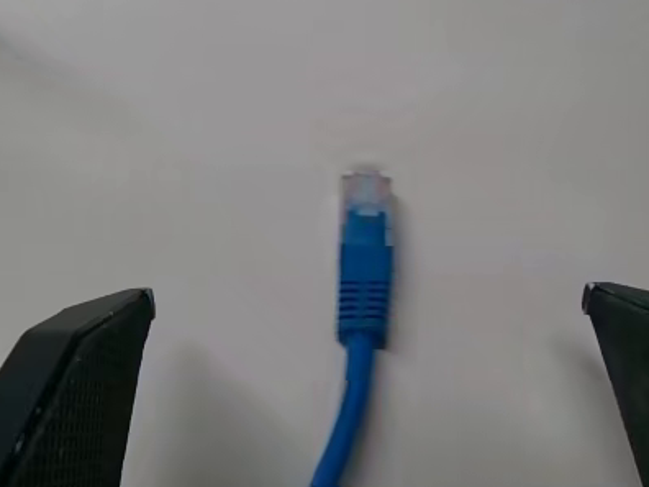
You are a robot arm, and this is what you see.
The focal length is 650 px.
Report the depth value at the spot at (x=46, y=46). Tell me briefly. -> I'd say 18.6 centimetres.
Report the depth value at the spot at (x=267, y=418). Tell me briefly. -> I'd say 11.7 centimetres.
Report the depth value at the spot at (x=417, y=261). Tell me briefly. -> I'd say 13.9 centimetres.
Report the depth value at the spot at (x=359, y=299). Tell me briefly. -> I'd say 12.9 centimetres.
